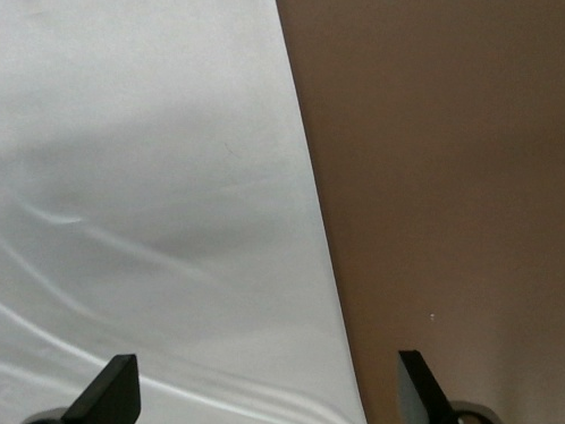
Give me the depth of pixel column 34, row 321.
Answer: Looks like 45.7 cm.
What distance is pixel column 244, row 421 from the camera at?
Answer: It's about 50.5 cm away.
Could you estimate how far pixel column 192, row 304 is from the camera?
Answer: Approximately 45.1 cm.
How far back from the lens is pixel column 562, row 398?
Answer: Estimated at 50.4 cm.
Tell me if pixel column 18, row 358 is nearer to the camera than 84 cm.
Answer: yes
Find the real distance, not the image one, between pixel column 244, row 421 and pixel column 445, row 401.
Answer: Looks like 44.0 cm.
